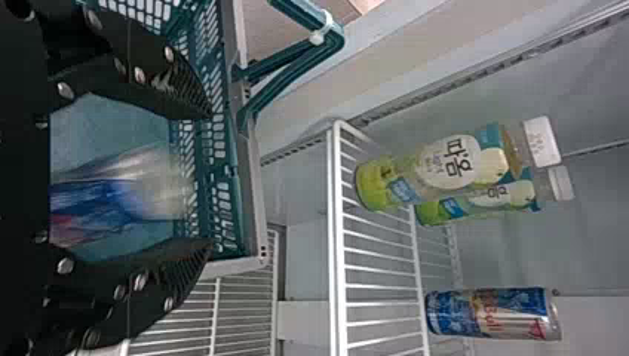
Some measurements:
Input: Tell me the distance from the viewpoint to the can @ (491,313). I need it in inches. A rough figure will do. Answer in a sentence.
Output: In camera coordinates, the can @ (491,313) has a depth of 14 in.
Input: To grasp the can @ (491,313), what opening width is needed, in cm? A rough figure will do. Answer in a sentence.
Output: Measured across, the can @ (491,313) comes to 5 cm.
